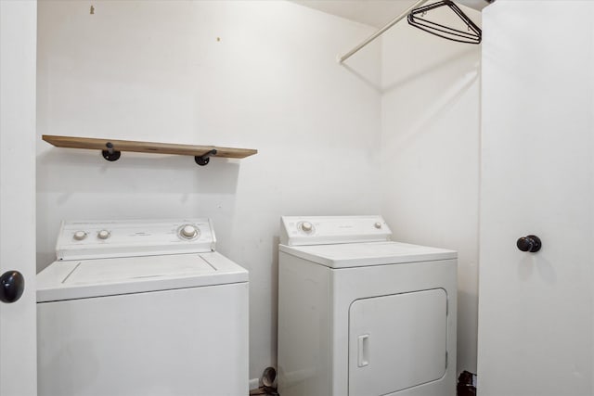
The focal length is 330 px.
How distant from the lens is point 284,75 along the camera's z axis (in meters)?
2.10

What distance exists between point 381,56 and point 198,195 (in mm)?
1674

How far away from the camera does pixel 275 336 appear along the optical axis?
6.63 ft

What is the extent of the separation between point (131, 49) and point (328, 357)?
1809mm

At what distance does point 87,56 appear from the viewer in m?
1.65

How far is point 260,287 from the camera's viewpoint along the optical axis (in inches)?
78.8

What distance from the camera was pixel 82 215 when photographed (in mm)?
1620

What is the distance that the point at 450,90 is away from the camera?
1.88 metres

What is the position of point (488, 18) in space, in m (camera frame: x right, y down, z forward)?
(0.73, -0.69, 1.25)

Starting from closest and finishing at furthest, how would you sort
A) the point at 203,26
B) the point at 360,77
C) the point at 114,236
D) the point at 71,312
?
the point at 71,312 < the point at 114,236 < the point at 203,26 < the point at 360,77

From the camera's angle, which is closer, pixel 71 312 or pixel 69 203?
pixel 71 312

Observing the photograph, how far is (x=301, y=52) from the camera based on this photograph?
7.05 ft

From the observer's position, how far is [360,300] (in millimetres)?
1413

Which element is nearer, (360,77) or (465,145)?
(465,145)

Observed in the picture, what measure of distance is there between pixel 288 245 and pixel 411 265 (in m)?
0.65

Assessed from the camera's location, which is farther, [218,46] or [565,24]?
[218,46]

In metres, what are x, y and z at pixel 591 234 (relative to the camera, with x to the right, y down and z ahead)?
(0.88, 0.11, 0.97)

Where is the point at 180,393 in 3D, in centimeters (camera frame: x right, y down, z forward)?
(-38, 64, 107)

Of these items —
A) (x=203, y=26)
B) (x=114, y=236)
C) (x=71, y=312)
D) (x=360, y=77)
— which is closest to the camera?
(x=71, y=312)

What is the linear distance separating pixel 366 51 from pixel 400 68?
0.28 meters

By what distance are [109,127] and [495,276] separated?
74.2 inches

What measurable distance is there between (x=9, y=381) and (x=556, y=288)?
4.95ft

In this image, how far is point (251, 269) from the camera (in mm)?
1980
